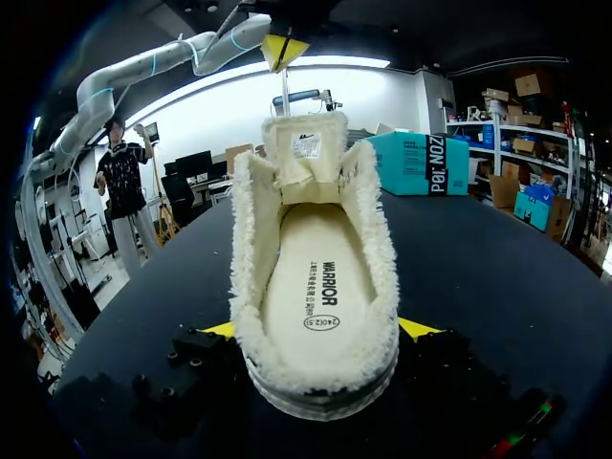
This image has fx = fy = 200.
the depth at the spot at pixel 192,130? A rough figure will do. Spell it out.
Two hundred sixty-two centimetres
Please estimate how far the spot at pixel 392,367 lies from the spot at pixel 251,165. A rough figure will do. Spell it out.
Thirteen centimetres
Depth reading at the spot at pixel 251,165? A rough figure will do. Spell it out.
Eleven centimetres
What's the depth to the spot at pixel 392,367? A rough figure will do. Spell it out.
Seven centimetres
How far is the spot at pixel 398,243 beyond the spot at pixel 424,284 as seen from the camera? A rough figure will do. Spell it out.
Seven centimetres
So how far is the spot at pixel 182,299 from the spot at pixel 424,284? A rough figure will do. Spell it out.
Twenty-one centimetres
Could you estimate how far the spot at pixel 182,299 is from the camera? A rough figure will do. Spell it out.
Fifteen centimetres
